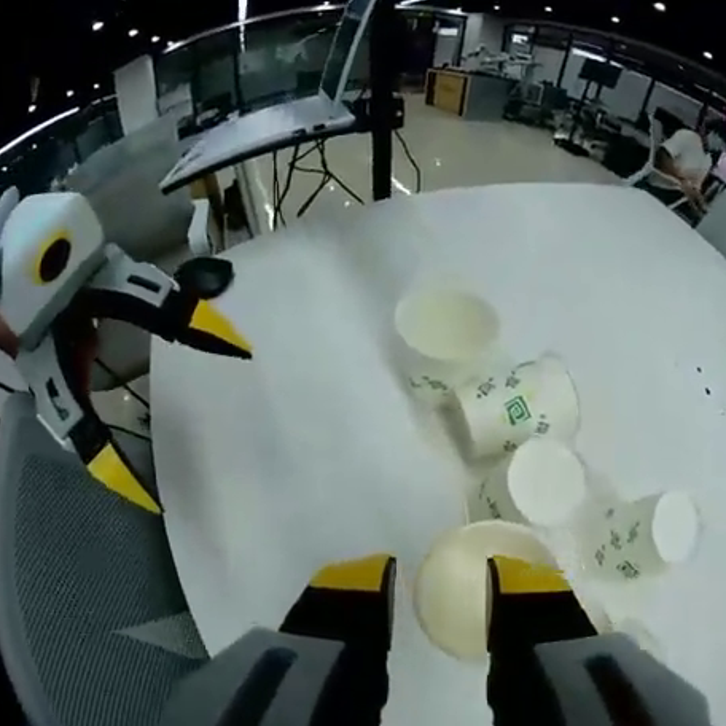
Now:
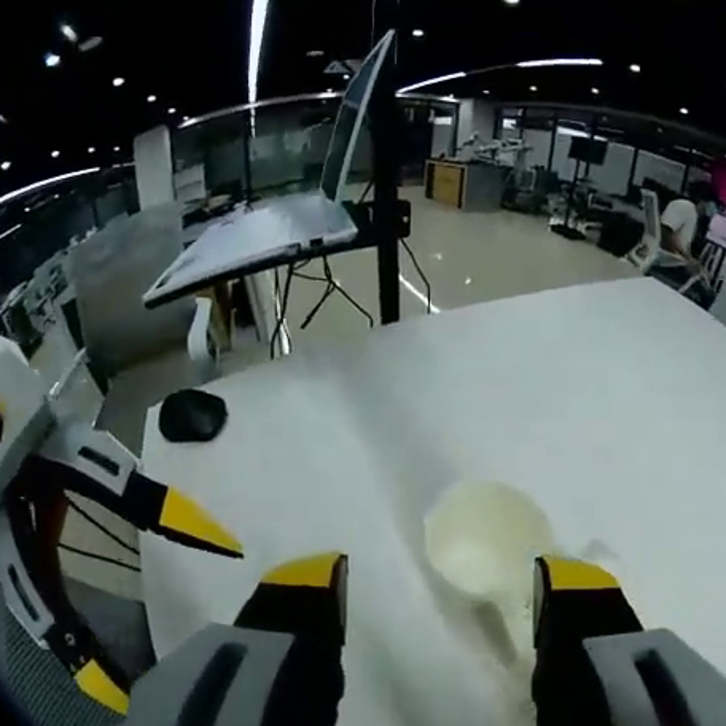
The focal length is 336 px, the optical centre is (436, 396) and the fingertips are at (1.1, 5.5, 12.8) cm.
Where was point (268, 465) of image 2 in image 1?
[270, 307]
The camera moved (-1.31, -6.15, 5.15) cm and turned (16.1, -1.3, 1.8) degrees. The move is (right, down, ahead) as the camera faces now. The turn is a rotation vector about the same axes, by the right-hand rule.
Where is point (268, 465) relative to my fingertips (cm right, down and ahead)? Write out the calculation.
Same point in image 1: (270, 307)
Lens distortion: too large to triangulate
Estimated depth ≈ 29.0 cm
Right of the camera ≈ -16.3 cm
Down from the camera ≈ 6.7 cm
Offset = (right, down, depth) − fingertips = (-16.3, 6.7, 29.0) − (1.1, 5.5, 12.8) = (-17.4, 1.2, 16.2) cm
Is that point where the fingertips would close? no
